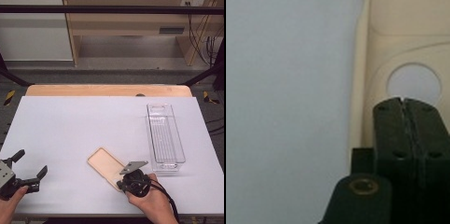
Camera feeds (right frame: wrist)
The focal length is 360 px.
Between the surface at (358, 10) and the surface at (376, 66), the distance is 22 millimetres.
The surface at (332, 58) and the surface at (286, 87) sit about 21 millimetres from each other.
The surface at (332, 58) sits 125 millimetres from the camera.
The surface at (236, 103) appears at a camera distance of 134 millimetres.
